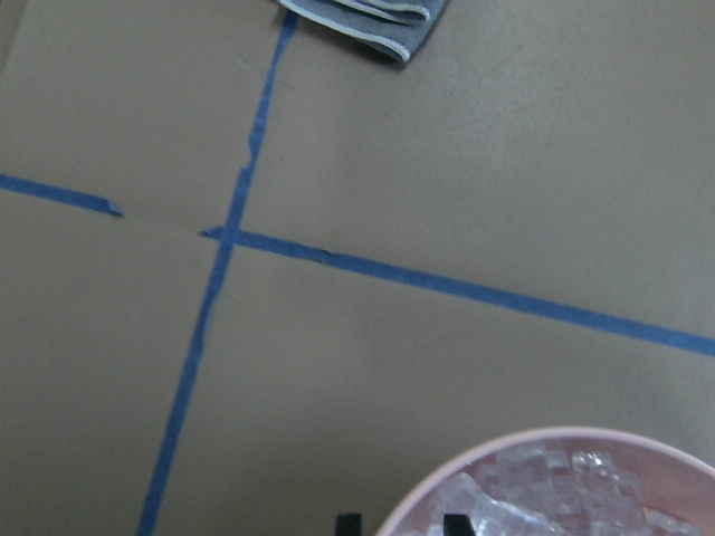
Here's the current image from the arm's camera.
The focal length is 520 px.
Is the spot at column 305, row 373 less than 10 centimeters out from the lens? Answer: nope
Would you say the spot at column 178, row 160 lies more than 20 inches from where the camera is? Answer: nope
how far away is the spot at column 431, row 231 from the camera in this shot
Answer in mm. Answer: approx. 328 millimeters
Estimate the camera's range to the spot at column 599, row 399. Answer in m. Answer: approx. 0.304 meters
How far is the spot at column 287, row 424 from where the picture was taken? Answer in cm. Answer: approx. 31.5 centimeters
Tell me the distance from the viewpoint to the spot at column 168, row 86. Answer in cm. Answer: approx. 35.7 centimeters
